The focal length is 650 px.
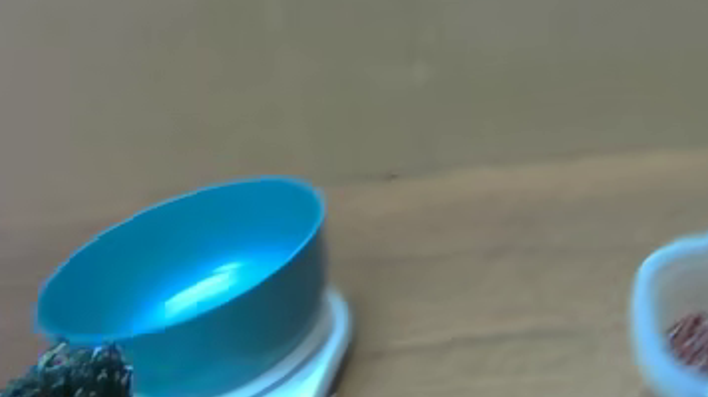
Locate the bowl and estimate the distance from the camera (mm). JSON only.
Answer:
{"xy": [183, 292], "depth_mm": 473}

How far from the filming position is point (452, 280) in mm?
483

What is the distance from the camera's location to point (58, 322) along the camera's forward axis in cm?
39.4

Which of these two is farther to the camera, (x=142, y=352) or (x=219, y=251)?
(x=219, y=251)

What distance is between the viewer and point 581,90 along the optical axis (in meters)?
0.575

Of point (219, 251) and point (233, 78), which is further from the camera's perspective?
point (233, 78)

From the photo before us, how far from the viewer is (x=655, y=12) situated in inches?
20.45

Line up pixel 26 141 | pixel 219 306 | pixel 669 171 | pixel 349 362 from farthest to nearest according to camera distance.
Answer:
pixel 26 141 → pixel 669 171 → pixel 349 362 → pixel 219 306

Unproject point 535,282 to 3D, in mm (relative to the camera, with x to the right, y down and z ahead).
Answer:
(129, 60, 451)

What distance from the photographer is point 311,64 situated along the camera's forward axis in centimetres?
65.8

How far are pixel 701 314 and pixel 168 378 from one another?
276 millimetres

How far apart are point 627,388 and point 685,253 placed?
83 millimetres

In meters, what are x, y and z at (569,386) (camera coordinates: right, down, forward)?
(0.121, 0.105, 0.357)

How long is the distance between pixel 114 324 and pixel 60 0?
0.436 meters

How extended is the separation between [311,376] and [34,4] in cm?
56.2

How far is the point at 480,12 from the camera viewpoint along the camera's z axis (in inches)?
22.54

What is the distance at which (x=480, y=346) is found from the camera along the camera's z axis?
1.340 ft

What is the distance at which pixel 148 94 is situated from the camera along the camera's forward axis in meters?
0.743
